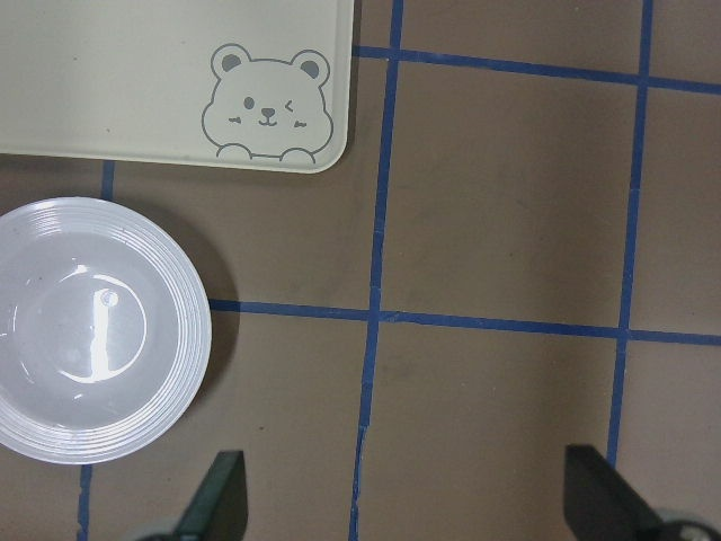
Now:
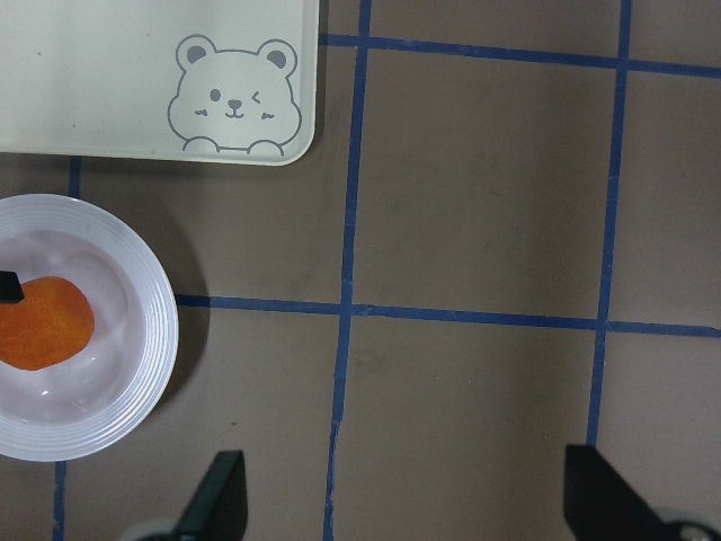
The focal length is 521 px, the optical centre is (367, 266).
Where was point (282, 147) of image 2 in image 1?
[313, 155]
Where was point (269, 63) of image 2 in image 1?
[303, 73]
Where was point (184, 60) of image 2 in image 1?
[219, 68]
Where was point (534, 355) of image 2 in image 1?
[557, 362]
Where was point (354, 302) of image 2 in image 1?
[382, 309]
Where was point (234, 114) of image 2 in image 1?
[268, 122]
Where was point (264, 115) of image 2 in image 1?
[296, 123]
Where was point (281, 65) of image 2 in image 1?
[314, 75]
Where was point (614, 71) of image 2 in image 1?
[635, 88]
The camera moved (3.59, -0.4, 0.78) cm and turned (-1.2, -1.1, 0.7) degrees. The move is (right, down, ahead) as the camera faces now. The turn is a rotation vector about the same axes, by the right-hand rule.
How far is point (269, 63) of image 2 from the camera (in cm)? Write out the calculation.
Same point in image 1: (303, 73)
Lens distortion: small
With the camera's turn undone = (303, 73) rotated by (1.2, 1.1, -0.7) degrees = (310, 62)
Disparity in x = 310 − 269 = 41 px
Pixels from centre = 310 − 367 = -57 px
Depth = (focal length × move right − pixels from centre × move ahead) ÷ disparity = (521 × 3.59 − (-57) × 0.78) ÷ 41 = (1870.39 − (-44.46)) ÷ 41 = 1914.85 ÷ 41 = 46.7 cm
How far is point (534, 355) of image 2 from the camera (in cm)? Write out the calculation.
Same point in image 1: (557, 362)
Lens distortion: small
With the camera's turn undone = (557, 362) rotated by (1.2, 1.1, -0.7) degrees = (569, 349)
Disparity in x = 569 − 534 = 35 px
Pixels from centre = 569 − 367 = 202 px
Depth = (focal length × move right − pixels from centre × move ahead) ÷ disparity = (521 × 3.59 − 202 × 0.78) ÷ 35 = (1870.39 − 157.56) ÷ 35 = 1712.83 ÷ 35 = 48.9 cm
